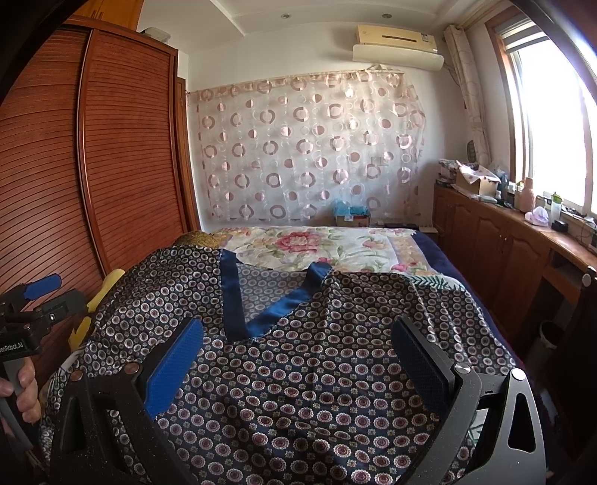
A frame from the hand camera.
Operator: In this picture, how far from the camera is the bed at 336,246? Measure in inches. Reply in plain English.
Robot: The estimated depth of the bed at 336,246 from the camera is 48.6in.
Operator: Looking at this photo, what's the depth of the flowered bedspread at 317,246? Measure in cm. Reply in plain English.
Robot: The flowered bedspread at 317,246 appears at a camera distance of 124.7cm.
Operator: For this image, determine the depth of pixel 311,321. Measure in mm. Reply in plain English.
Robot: The camera sees pixel 311,321 at a depth of 325mm.
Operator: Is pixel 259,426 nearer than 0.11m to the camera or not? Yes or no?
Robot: no
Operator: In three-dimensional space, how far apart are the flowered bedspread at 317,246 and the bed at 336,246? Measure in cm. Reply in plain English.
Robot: The direct distance between the flowered bedspread at 317,246 and the bed at 336,246 works out to 10.0cm.
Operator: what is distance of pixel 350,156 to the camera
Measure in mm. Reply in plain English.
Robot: Measured from the camera, pixel 350,156 is 1871mm away.
